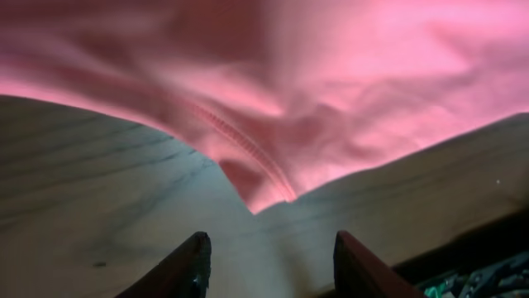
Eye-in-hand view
- gap fingertips the pink fabric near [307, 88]: 0.07 m
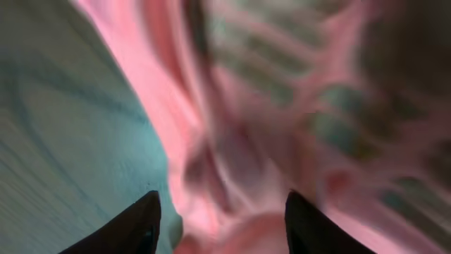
- gap fingertips the pink cloth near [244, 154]: 0.03 m
